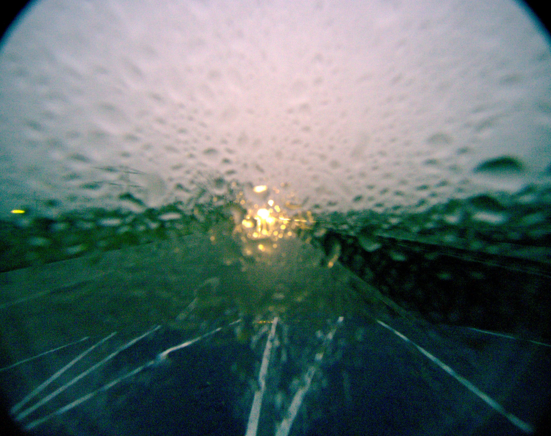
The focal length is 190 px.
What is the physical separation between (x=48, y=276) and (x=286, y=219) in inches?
1899

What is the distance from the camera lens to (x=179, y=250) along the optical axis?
1109 cm

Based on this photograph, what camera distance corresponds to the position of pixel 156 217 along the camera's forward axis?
66.3 meters

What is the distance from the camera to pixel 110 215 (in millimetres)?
57343

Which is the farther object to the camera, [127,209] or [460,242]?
[127,209]

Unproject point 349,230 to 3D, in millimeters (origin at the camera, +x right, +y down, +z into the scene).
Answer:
(3613, 500, 9562)

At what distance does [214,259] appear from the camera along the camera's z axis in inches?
324

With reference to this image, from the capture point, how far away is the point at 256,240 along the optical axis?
15.3 m

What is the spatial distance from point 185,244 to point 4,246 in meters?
24.5

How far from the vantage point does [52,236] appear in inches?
1242

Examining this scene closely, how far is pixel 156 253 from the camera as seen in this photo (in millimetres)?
10371

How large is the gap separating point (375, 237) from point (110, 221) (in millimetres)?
63929

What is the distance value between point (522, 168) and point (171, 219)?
80418 mm

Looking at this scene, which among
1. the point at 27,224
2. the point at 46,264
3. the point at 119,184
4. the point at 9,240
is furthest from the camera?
the point at 119,184

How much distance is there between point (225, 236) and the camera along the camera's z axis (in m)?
19.0

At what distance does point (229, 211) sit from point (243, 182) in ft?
49.9

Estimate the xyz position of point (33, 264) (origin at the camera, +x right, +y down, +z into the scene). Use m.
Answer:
(-10.80, 1.97, 8.57)

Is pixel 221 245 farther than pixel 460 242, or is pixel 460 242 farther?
pixel 221 245

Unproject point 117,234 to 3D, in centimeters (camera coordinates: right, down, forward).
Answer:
(-2855, 257, 3466)

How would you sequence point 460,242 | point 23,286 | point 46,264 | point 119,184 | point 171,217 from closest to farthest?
1. point 460,242
2. point 23,286
3. point 46,264
4. point 119,184
5. point 171,217

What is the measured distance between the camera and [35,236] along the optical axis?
99.6 ft

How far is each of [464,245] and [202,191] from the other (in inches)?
2192

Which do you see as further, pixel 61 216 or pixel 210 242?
pixel 61 216
